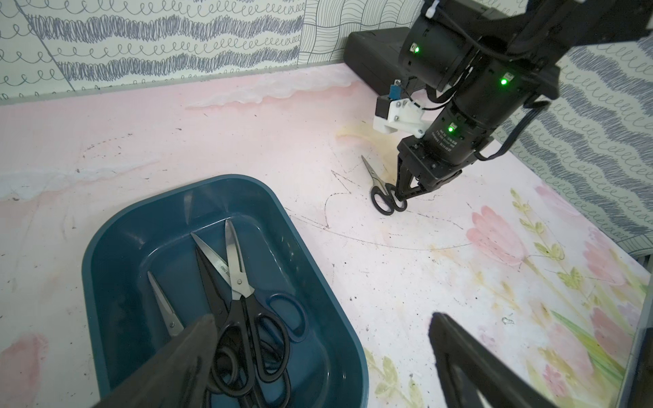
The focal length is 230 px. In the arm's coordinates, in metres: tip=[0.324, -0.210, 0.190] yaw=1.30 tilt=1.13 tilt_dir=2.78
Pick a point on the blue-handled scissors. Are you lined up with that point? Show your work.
Blue-handled scissors: at (266, 296)
Where the gripper would land, going straight down: (290, 362)
Offset right in the image ≈ -0.032 m
Offset up in the image ≈ 0.054 m
Image right, in the arm's axes = (cos(yaw), sin(yaw)) = (cos(1.30), sin(1.30)) = (0.267, 0.964)
Image up, in the arm's axes = (-sin(yaw), cos(yaw)) = (-0.964, 0.267)
Move = offset right · image right + offset up · image up = -0.032 · (0.267, 0.964) + 0.054 · (-0.964, 0.267) = (-0.061, -0.016) m
Target = tip + move = (0.324, -0.210) + (-0.061, -0.016) = (0.263, -0.226) m
Distance to move = √((-0.061)² + (-0.016)²) = 0.063 m
Lined up (within 0.02 m)? 0.063 ≥ 0.02, so no
